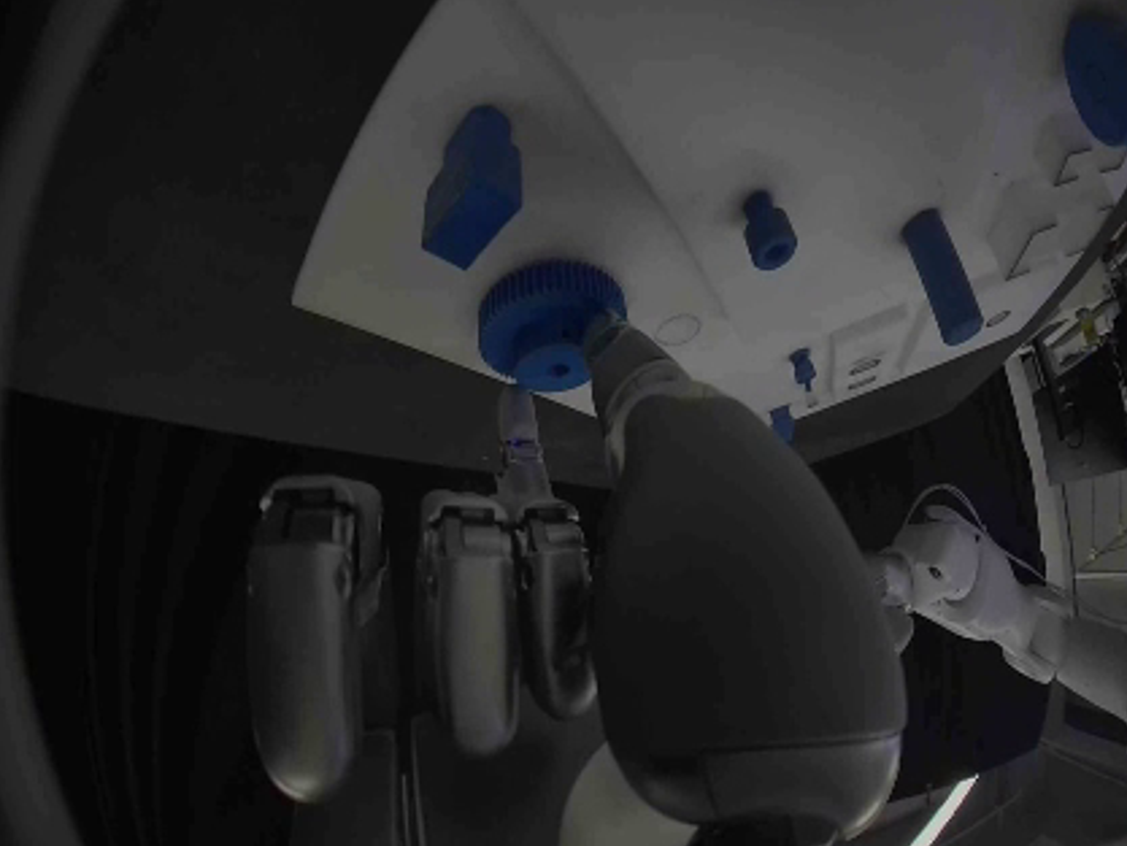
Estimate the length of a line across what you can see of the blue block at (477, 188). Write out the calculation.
Actual size ≈ 3.0 cm
Edges: (449, 261), (506, 118)
Apparent size = sqrt((506 - 449)^2 + (261 - 118)^2) = 154 px
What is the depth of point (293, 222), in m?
0.079
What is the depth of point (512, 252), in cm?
11.0
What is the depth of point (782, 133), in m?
0.067
